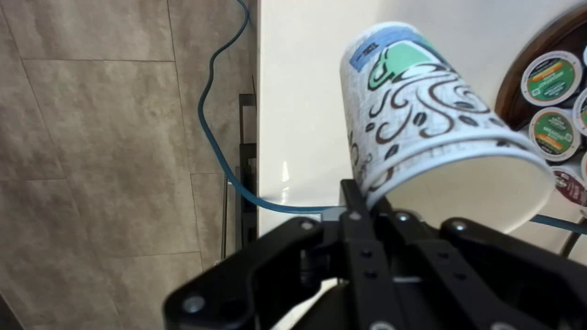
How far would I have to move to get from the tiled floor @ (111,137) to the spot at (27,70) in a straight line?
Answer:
Around 0.3m.
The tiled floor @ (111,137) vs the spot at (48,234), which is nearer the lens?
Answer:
Going with the tiled floor @ (111,137).
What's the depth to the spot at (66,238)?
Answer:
Estimated at 1.6m.
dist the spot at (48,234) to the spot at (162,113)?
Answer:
~0.8m
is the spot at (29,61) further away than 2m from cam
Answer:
No
